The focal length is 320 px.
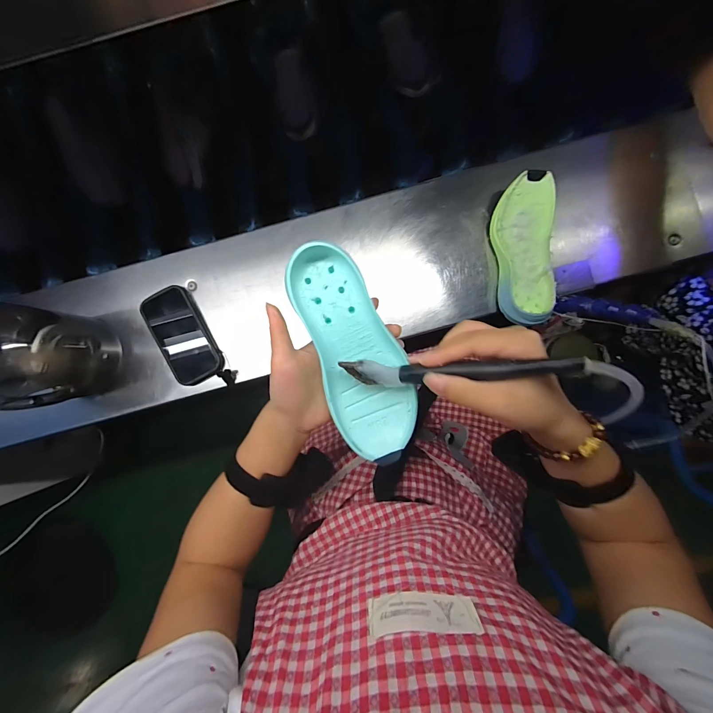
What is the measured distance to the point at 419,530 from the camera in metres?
0.280

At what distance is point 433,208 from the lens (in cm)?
52.8

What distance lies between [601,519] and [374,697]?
0.237m

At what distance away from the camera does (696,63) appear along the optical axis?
1.628 feet

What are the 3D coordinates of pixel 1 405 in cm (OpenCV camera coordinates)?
(-46.1, 6.4, 41.7)

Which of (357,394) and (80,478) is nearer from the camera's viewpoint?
(357,394)

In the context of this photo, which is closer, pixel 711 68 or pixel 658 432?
pixel 711 68

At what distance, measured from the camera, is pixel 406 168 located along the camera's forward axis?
58.2 cm

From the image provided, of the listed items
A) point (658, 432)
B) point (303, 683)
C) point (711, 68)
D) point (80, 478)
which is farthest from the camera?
point (80, 478)

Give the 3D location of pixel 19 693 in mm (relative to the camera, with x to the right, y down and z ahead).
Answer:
(-1217, 1217, 1159)

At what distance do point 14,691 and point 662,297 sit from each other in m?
2.337

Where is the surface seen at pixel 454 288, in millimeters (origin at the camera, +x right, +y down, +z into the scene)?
(159, -111, 523)

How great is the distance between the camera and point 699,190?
0.529 metres

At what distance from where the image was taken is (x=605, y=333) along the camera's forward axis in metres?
0.927

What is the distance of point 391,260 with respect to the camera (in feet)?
1.736

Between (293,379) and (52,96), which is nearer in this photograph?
(293,379)

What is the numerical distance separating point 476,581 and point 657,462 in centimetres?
88.2

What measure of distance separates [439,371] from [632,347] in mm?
881

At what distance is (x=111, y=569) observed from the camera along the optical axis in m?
1.256

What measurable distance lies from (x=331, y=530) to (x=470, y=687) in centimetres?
19.7

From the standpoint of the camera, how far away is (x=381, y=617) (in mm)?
197

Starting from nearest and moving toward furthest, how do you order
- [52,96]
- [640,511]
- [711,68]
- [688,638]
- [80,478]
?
[688,638], [640,511], [711,68], [52,96], [80,478]

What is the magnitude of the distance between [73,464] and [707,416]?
5.653 ft
